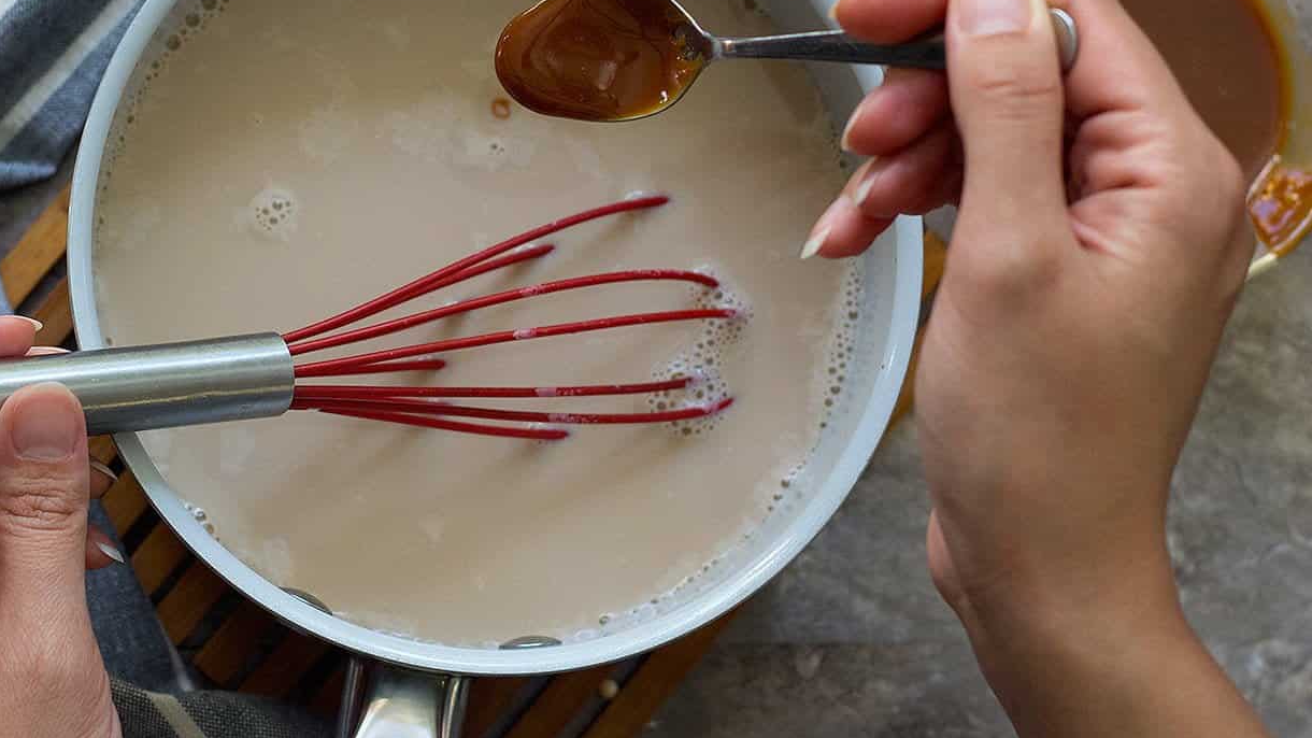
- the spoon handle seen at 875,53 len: 3 inches
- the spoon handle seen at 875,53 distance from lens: 19 inches
